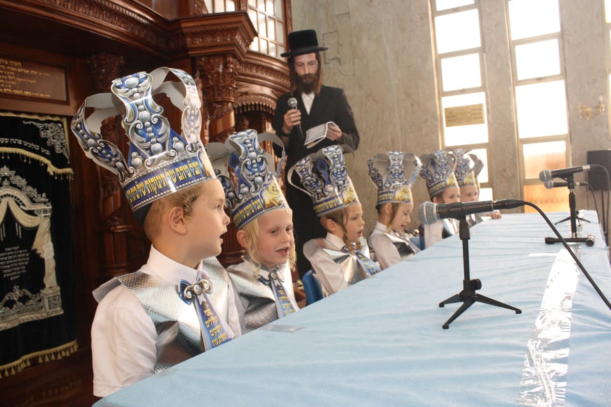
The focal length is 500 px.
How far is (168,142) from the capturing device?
59.2 inches

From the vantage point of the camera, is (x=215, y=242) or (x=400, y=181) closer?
(x=215, y=242)

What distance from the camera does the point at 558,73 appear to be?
7113 mm

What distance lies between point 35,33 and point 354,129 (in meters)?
2.27

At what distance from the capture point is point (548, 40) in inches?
281

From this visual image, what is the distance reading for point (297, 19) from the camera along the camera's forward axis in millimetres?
7742

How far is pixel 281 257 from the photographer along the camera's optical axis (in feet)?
6.55

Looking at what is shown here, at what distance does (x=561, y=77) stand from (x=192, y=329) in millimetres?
7255

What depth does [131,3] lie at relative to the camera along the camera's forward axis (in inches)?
139

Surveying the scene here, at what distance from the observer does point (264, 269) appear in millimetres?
1992

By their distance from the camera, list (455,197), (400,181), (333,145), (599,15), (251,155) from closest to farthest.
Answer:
(251,155), (333,145), (400,181), (455,197), (599,15)

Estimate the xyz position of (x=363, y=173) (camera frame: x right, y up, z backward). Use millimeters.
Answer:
(930, 479, -7922)

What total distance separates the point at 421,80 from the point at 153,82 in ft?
21.9

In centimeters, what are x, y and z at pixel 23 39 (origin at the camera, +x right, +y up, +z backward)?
(-194, 112, -341)

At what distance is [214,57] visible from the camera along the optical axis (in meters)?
4.23

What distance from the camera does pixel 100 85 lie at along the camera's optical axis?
386 centimetres

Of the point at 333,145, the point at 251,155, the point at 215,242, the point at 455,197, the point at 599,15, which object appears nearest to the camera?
the point at 215,242

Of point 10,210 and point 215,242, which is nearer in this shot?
point 215,242

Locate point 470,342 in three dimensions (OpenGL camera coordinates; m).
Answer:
(0.36, -0.31, -1.09)

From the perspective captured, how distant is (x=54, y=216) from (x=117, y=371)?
302 centimetres

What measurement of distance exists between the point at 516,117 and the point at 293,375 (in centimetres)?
737

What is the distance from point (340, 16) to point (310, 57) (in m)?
4.99

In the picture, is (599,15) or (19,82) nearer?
(19,82)
